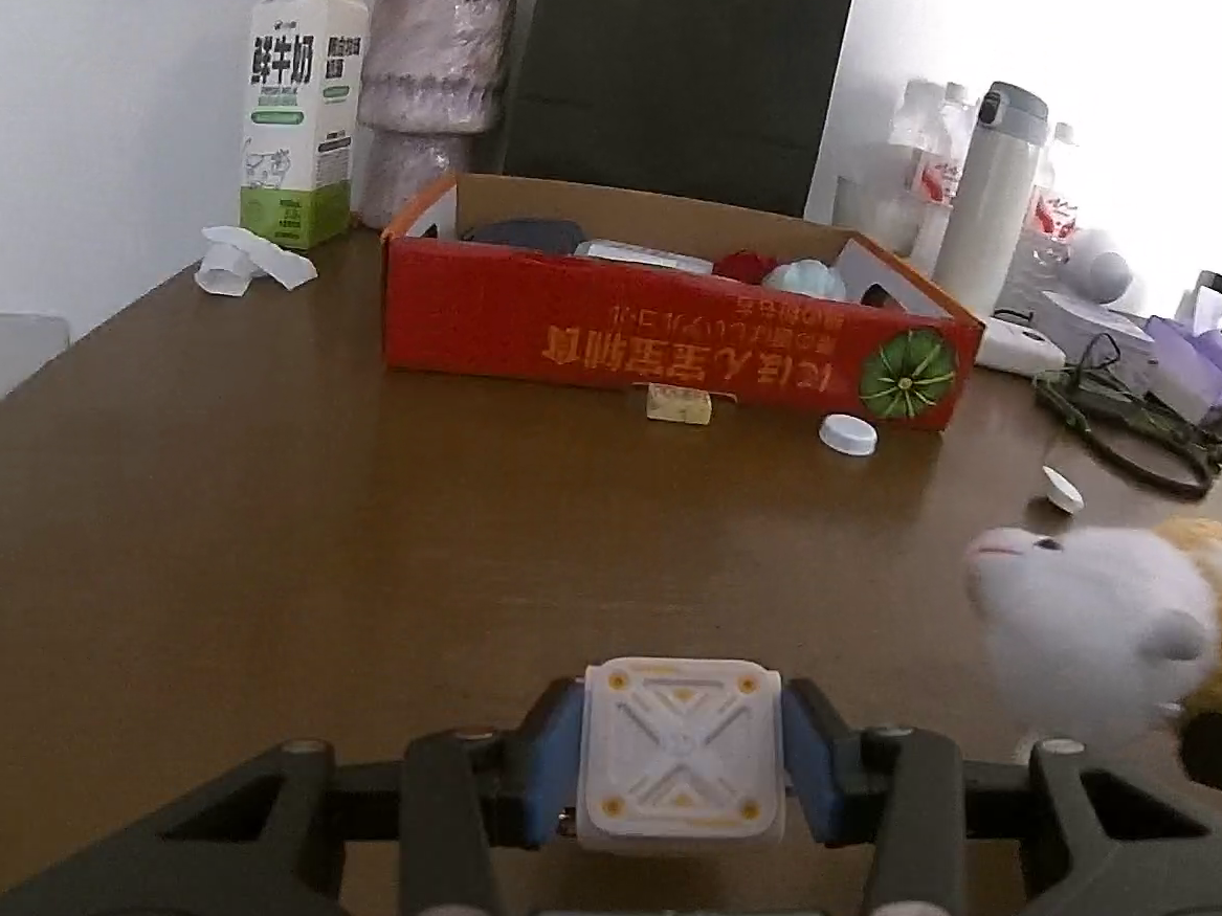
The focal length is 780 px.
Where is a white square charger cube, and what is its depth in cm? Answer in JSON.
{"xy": [682, 752], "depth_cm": 13.1}
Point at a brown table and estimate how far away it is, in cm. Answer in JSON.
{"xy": [273, 517], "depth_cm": 27.0}
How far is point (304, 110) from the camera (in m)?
0.488
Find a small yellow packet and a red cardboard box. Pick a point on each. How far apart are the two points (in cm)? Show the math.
Small yellow packet: pixel (679, 403), depth ≈ 39.2 cm
Red cardboard box: pixel (673, 343), depth ≈ 39.9 cm
Gap in the image plane ≈ 3.2 cm
Depth gap = 39.9 - 39.2 = 0.7 cm
Distance = √(gap in the image plane² + depth gap²) = √(3.2² + 0.7²) = 3.3 cm
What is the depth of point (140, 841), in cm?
6.1
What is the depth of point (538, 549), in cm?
28.6
